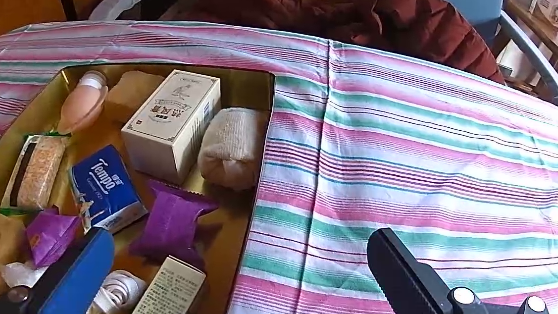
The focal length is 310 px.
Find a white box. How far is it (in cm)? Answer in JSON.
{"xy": [173, 126], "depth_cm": 24.1}
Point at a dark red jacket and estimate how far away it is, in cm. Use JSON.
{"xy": [391, 17], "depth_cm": 53.7}
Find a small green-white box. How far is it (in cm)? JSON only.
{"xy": [163, 309], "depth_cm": 16.2}
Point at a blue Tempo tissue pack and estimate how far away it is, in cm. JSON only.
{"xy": [106, 185], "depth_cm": 22.9}
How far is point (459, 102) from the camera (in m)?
0.35
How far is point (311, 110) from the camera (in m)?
0.33
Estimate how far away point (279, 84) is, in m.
0.36
